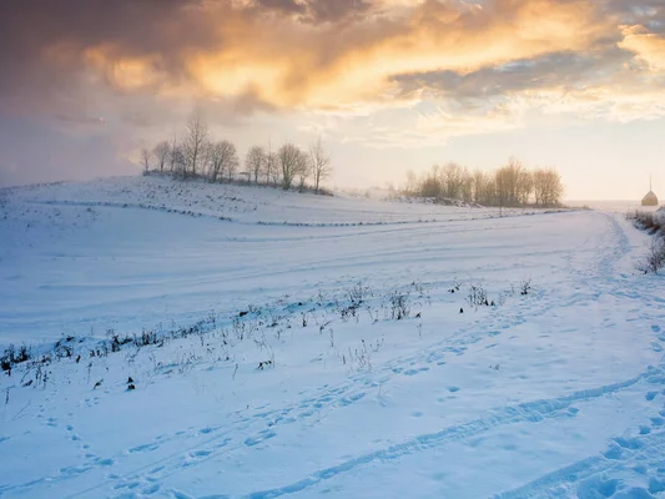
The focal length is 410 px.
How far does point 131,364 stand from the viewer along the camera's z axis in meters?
10.5

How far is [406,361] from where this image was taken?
856cm

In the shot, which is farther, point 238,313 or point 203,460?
point 238,313

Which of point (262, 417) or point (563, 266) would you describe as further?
point (563, 266)

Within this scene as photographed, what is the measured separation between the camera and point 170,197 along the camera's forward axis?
57697 millimetres

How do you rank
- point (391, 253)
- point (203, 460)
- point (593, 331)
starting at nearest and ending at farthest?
point (203, 460)
point (593, 331)
point (391, 253)

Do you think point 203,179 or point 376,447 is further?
point 203,179

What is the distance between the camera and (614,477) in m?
4.59

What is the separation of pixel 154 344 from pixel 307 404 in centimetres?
762

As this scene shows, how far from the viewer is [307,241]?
3530 cm

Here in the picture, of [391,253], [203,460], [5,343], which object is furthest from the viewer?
[391,253]

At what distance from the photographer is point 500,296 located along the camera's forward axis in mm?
13546

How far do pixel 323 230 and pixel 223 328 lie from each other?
29.5 m

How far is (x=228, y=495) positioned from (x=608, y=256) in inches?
861

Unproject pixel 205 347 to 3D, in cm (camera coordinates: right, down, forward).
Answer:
(-357, 275, 1140)

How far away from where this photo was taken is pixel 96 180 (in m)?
73.2

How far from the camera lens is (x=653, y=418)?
5677 mm

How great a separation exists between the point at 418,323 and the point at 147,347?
8.08 meters

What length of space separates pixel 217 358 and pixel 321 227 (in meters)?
35.0

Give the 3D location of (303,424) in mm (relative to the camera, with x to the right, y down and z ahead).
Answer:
(-444, 2693, 6280)

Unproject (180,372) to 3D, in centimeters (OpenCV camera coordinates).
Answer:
(-348, 280, 927)

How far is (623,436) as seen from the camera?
17.4ft

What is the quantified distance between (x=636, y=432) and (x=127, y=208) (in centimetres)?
5155
